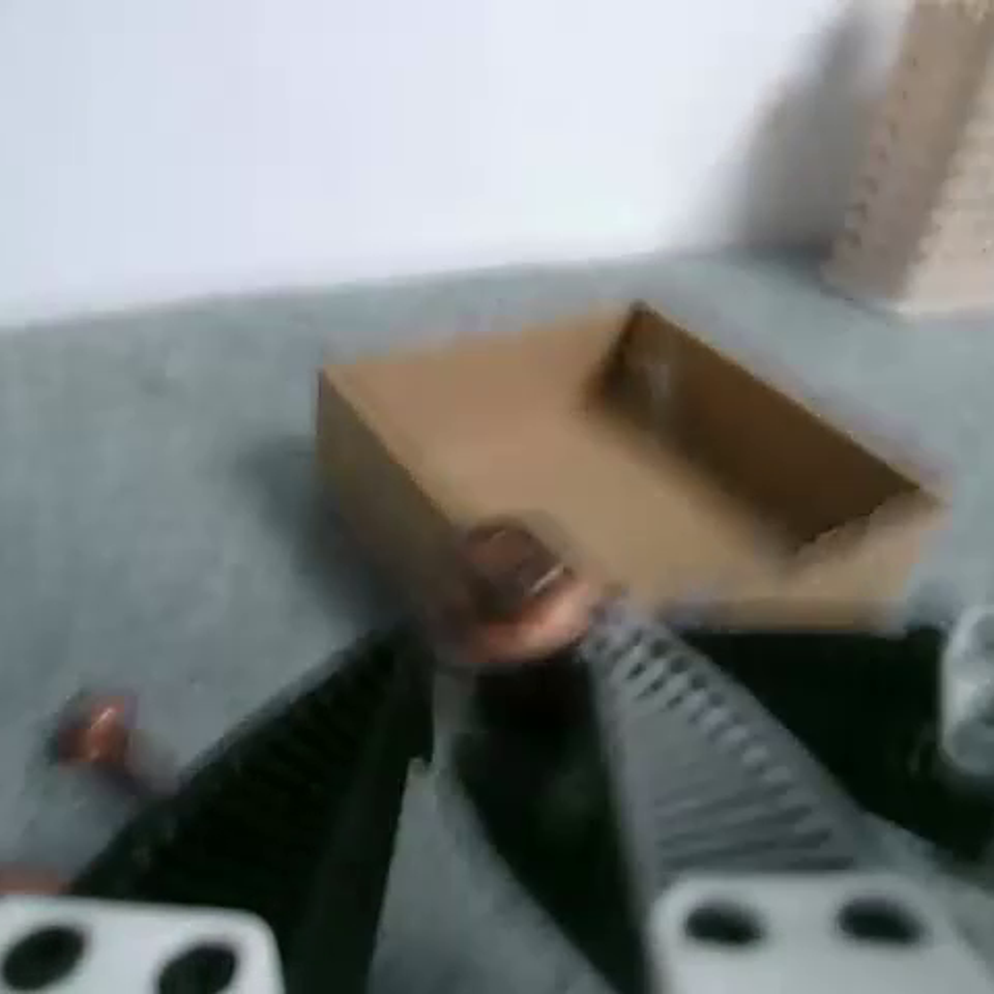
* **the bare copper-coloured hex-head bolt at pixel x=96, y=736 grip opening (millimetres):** 20
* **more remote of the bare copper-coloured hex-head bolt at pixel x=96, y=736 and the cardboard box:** cardboard box
